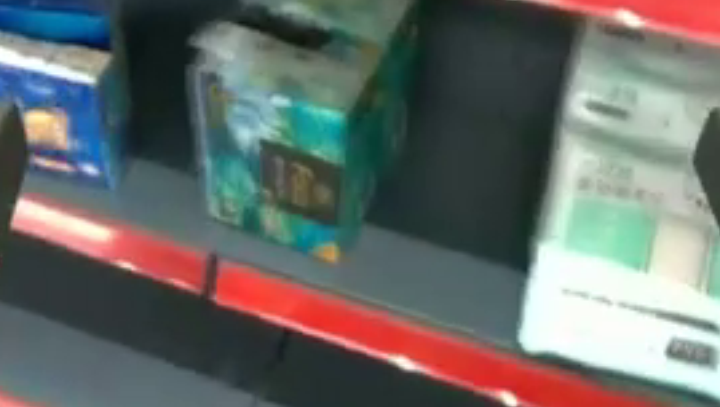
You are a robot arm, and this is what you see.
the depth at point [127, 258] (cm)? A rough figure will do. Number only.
80

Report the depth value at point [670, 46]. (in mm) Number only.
783

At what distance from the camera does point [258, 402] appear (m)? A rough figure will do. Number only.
1.06

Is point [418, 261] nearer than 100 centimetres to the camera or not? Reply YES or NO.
YES

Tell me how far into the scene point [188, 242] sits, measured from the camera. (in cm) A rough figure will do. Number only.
79

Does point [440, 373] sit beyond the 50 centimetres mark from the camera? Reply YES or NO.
YES

